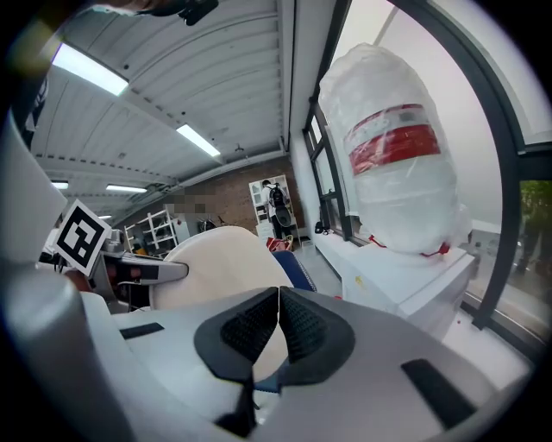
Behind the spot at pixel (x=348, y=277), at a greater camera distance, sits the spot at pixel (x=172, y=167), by 260 cm.
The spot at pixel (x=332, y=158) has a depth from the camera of 167 cm.
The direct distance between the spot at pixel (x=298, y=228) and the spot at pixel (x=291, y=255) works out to 324 cm.
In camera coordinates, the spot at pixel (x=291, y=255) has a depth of 67 cm.
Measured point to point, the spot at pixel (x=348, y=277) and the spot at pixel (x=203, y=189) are 456 cm apart.
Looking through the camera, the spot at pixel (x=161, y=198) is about 382 cm away.
